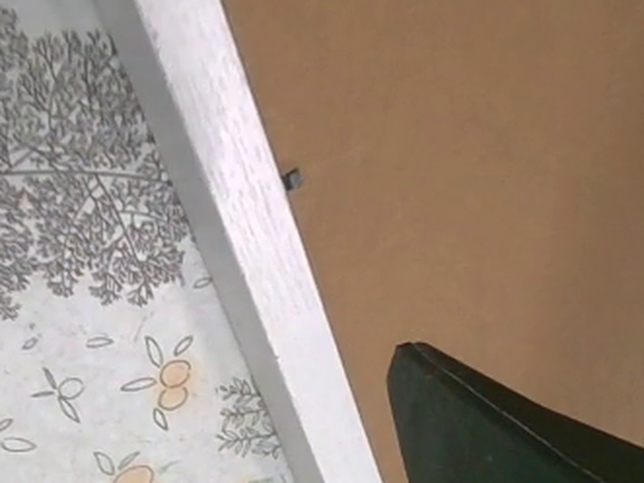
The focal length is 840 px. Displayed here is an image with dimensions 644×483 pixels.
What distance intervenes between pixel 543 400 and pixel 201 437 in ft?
0.415

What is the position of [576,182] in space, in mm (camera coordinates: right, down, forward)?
(76, -18, 276)

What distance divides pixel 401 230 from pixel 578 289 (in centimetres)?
8.7

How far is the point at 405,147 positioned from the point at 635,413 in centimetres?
18.0

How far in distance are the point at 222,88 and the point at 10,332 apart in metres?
0.081

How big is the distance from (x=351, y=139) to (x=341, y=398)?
0.076m

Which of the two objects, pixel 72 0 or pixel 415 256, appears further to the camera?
pixel 415 256

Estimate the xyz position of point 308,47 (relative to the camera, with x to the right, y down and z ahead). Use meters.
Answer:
(-0.004, -0.046, 0.201)

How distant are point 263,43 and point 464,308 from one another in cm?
11.3

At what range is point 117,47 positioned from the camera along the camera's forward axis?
7.45 inches

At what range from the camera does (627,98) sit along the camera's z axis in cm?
27.8

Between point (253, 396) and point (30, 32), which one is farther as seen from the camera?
point (253, 396)

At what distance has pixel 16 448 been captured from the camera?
0.704 feet

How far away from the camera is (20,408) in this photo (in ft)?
0.692

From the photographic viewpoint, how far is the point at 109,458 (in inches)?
9.21

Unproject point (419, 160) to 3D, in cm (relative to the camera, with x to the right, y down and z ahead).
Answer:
(2.5, -2.2, 23.4)

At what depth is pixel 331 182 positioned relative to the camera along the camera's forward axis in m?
0.218

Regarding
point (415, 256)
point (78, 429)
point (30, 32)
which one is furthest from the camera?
point (415, 256)

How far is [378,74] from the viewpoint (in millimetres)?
216

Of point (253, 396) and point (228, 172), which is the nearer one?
point (228, 172)

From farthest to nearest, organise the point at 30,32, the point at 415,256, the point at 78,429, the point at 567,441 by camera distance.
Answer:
the point at 415,256 > the point at 78,429 > the point at 30,32 > the point at 567,441

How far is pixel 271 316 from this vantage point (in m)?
0.218

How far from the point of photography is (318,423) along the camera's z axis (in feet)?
0.803
